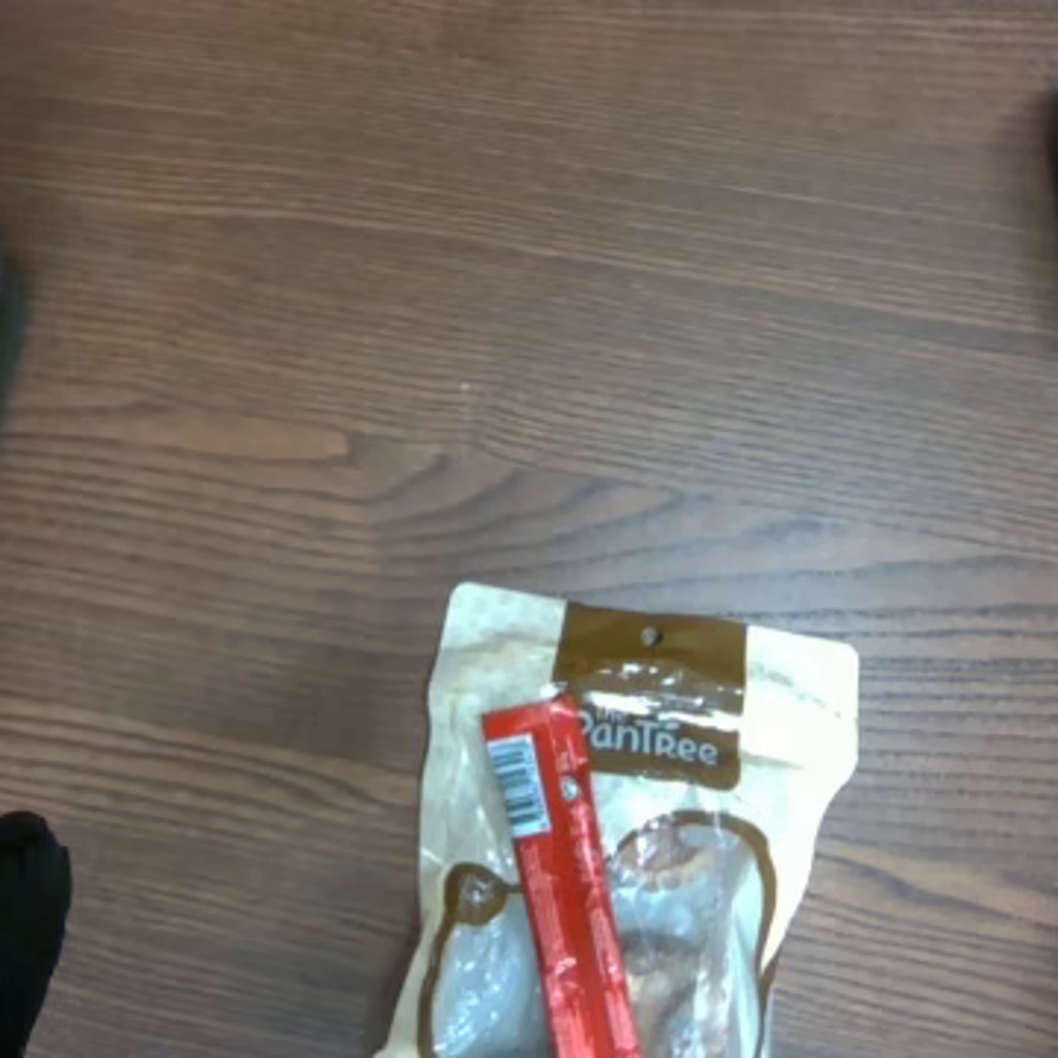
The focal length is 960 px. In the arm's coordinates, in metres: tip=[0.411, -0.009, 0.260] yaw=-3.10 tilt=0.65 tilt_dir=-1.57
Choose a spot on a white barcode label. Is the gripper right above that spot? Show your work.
White barcode label: at (509, 750)
Spot straight below the gripper: (530, 766)
Error right in the picture ≈ -0.007 m
Error up in the picture ≈ 0.005 m
Picture right, in the arm's axes = (cos(yaw), sin(yaw)) = (cos(-3.10), sin(-3.10)) = (-0.999, -0.042)
Picture up, in the arm's axes = (-sin(yaw), cos(yaw)) = (0.042, -0.999)
Move = error right × picture right + error up × picture up = -0.007 × (-0.999, -0.042) + 0.005 × (0.042, -0.999) = (0.007, -0.005) m
New position = tip + move = (0.411, -0.009) + (0.007, -0.005) = (0.418, -0.014) m
Distance to move = √(0.007² + (-0.005)²) = 0.009 m
Lined up (within 0.02 m)? 0.009 < 0.02, so yes
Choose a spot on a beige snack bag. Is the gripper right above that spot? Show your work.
Beige snack bag: at (718, 700)
Spot straight below the gripper: (530, 766)
Error right in the picture ≈ 0.068 m
Error up in the picture ≈ 0.023 m
Picture right, in the arm's axes = (cos(yaw), sin(yaw)) = (cos(-3.10), sin(-3.10)) = (-0.999, -0.042)
Picture up, in the arm's axes = (-sin(yaw), cos(yaw)) = (0.042, -0.999)
Move = error right × picture right + error up × picture up = 0.068 × (-0.999, -0.042) + 0.023 × (0.042, -0.999) = (-0.067, -0.026) m
New position = tip + move = (0.411, -0.009) + (-0.067, -0.026) = (0.344, -0.035) m
Distance to move = √((-0.067)² + (-0.026)²) = 0.072 m
Lined up (within 0.02 m)? 0.072 ≥ 0.02, so no
